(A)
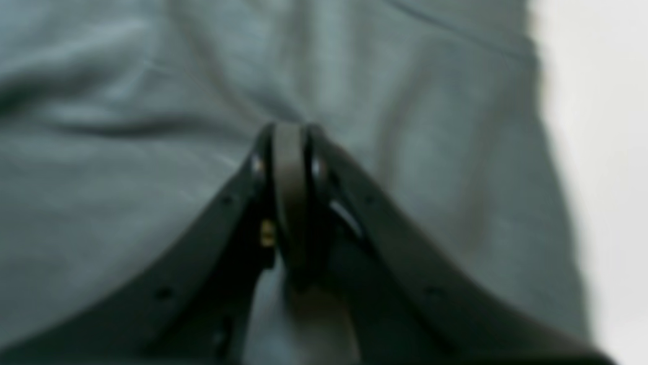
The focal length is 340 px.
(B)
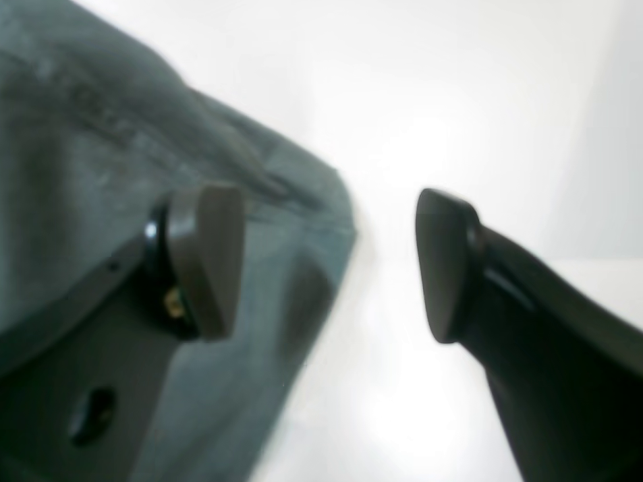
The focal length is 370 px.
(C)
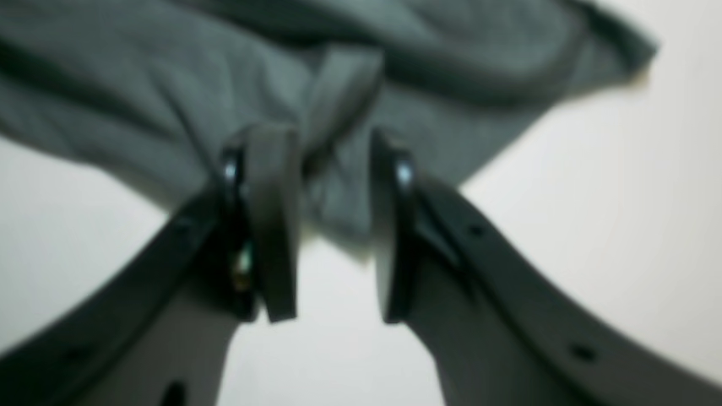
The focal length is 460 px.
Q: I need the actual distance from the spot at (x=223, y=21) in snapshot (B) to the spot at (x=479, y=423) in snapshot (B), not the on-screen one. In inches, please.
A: Looks like 9.0in.
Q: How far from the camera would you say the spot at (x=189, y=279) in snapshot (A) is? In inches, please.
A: Roughly 2.3in from the viewpoint.
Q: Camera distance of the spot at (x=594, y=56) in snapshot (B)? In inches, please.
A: Its depth is about 7.6in.
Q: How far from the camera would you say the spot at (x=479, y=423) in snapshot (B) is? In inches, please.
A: I'd estimate 7.4in.
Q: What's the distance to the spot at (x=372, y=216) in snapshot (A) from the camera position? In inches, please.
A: I'd say 3.0in.
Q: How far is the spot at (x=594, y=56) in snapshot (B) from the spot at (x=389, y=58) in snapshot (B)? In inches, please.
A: Estimated: 4.6in.
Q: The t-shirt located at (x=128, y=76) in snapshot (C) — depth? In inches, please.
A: Maybe 9.2in.
